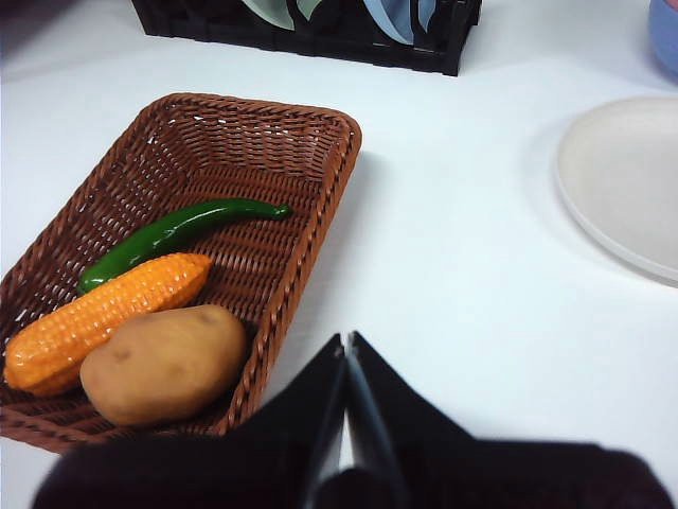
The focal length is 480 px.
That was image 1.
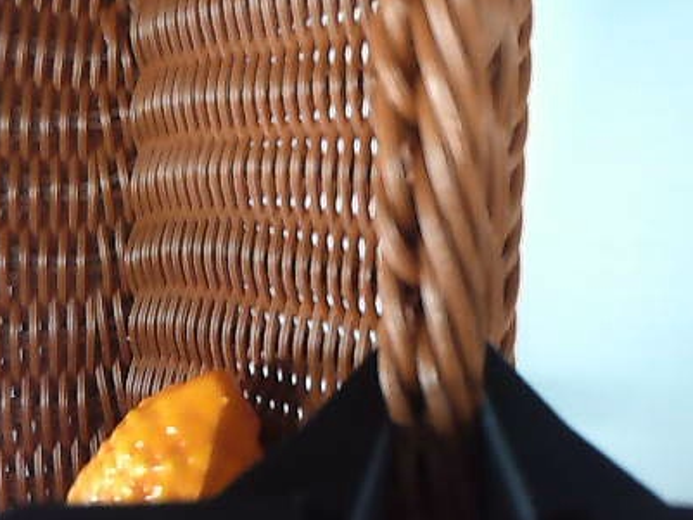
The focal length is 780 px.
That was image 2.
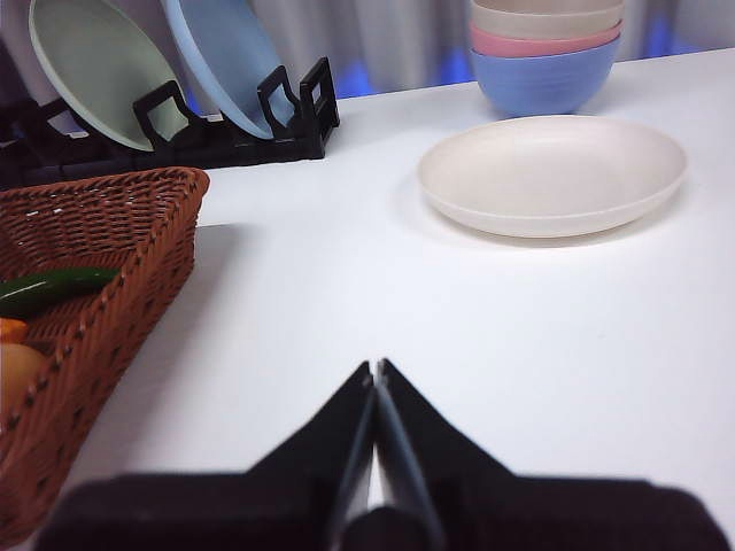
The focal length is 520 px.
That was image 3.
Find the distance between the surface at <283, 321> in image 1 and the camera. 0.29 meters.
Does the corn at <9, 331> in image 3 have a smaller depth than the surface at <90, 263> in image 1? Yes.
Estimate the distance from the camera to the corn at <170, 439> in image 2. 0.20 meters.
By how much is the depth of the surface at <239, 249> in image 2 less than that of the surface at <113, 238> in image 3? 0.20 meters.
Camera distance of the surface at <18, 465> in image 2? 0.24 meters.
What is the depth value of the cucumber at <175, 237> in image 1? 0.36 meters.
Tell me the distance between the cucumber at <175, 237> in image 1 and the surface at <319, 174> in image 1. 0.13 meters.
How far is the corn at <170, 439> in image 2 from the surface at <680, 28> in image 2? 0.29 meters.
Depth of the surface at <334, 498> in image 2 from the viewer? 0.08 meters.
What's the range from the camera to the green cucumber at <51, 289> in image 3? 0.35 meters.
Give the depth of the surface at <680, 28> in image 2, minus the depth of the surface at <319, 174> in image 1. -0.08 meters.
